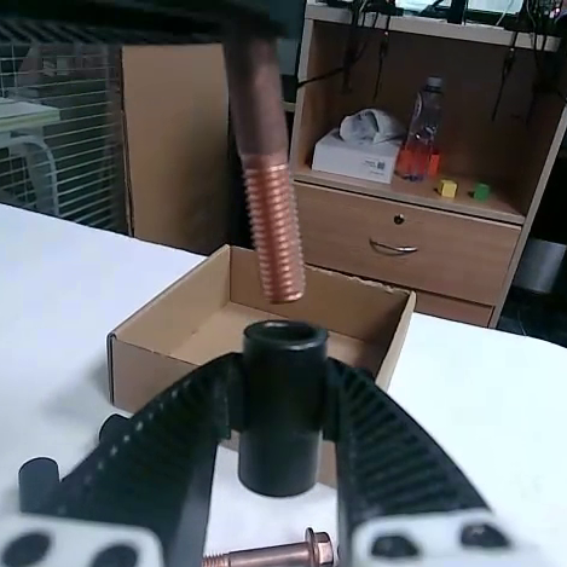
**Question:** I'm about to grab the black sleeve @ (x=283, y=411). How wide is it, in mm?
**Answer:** Somewhere near 19 millimeters.

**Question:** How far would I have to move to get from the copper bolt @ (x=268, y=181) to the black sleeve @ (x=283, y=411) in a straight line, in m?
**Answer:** About 0.054 meters.

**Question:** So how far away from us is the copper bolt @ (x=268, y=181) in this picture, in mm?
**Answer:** Depth: 101 millimeters.

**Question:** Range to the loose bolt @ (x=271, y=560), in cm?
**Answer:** It's 23.8 centimeters away.

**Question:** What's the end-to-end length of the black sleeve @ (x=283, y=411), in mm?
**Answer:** 43 millimeters, roughly.

